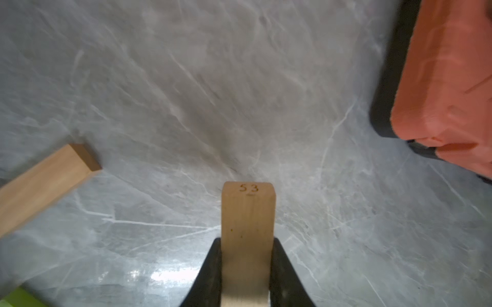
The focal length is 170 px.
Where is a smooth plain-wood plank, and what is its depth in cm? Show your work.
Pixel: (248, 198)
Opposite edges: (220, 244), (272, 245)
Size in the image = sqrt((272 - 220)^2 + (245 - 244)^2) = 52 px
Real size: about 2.5 cm
Depth = focal length * real size / size in the image = 170 * 2.5 / 52 = 8.2 cm
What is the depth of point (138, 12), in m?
0.141
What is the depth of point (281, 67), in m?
0.166
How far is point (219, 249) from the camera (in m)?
0.086
